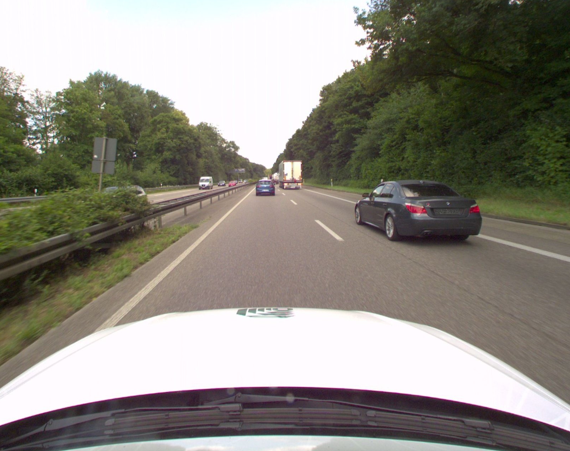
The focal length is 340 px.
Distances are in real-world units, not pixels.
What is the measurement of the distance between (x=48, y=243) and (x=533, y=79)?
20.9m

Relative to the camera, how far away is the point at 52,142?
57735 mm

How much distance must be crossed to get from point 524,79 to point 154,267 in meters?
18.8

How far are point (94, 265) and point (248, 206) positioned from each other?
519 inches

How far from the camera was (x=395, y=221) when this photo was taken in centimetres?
828

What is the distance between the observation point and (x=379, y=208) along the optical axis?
30.8ft

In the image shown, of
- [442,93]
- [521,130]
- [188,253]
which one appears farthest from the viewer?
[442,93]

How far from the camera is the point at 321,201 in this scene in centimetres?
2265

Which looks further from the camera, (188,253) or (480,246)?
(480,246)

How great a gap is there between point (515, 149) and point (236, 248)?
16.0 m

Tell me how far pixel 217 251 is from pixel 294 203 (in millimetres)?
13455

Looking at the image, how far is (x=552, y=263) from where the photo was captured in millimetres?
6346

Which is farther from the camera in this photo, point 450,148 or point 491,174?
point 450,148

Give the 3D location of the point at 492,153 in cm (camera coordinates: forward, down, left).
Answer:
(1781, -366, -1034)

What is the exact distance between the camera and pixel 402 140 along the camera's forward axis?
96.7 feet

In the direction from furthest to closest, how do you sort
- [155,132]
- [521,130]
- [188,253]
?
1. [155,132]
2. [521,130]
3. [188,253]

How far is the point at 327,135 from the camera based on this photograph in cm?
5739

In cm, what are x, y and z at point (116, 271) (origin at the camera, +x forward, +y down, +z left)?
(545, 72, 270)

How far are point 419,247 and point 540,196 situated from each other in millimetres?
10176

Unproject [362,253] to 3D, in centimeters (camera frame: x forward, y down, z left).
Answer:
(716, 51, -152)

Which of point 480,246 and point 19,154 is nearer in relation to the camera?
point 480,246

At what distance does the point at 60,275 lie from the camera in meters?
5.34

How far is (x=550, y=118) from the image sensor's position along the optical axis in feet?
49.9
